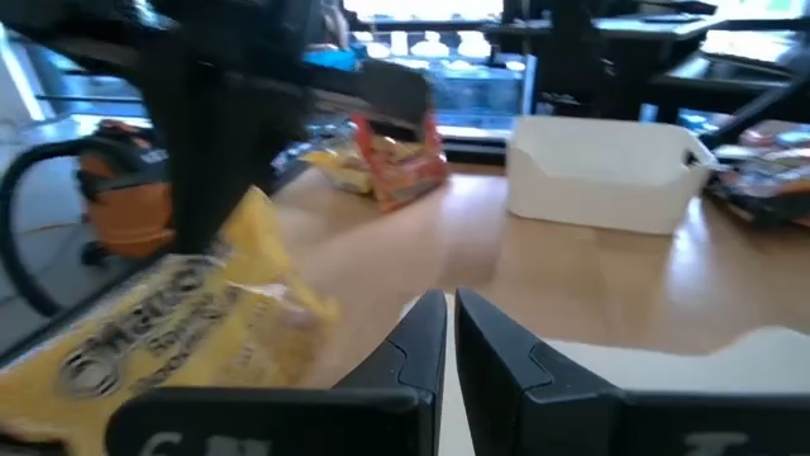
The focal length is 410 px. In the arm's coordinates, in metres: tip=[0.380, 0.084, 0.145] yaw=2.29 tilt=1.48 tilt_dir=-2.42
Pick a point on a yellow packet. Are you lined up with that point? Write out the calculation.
Yellow packet: pixel (177, 322)
Where the gripper would land if lowered straight down: below the picture
Error right in the picture ≈ -0.120 m
Error up in the picture ≈ 0.064 m
Picture right, in the arm's axes = (cos(yaw), sin(yaw)) = (cos(2.29), sin(2.29)) = (-0.659, 0.752)
Picture up, in the arm's axes = (-sin(yaw), cos(yaw)) = (-0.752, -0.659)
Move = error right * picture right + error up * picture up = -0.120 * (-0.659, 0.752) + 0.064 * (-0.752, -0.659) = (0.031, -0.132) m
New position = tip + move = (0.380, 0.084) + (0.031, -0.132) = (0.411, -0.048) m
Distance to move = sqrt(0.031^2 + (-0.132)^2) = 0.136 m
Lined up (within 0.02 m)? 0.136 >= 0.02, so no
